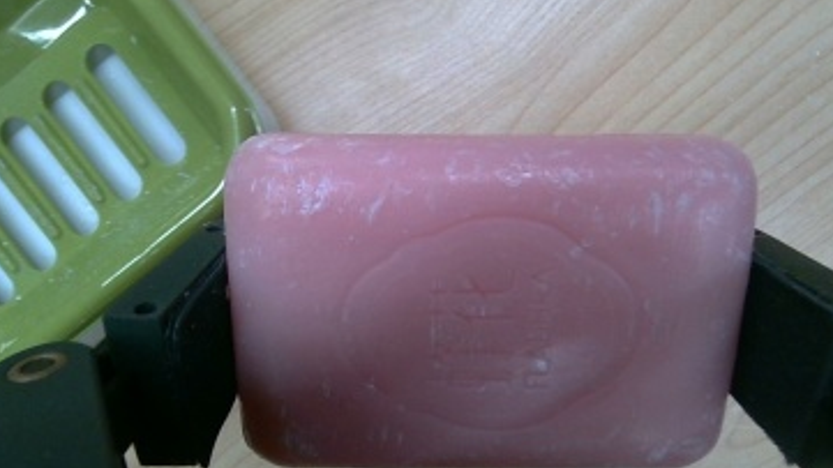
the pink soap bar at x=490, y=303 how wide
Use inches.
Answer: around 2 inches
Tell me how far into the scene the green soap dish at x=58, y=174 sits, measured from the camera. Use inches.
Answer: around 6 inches
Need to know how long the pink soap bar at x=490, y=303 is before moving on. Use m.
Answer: around 0.07 meters
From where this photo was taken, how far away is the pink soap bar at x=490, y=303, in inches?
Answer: around 3 inches
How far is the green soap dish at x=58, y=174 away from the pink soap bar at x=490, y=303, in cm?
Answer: around 15 centimeters
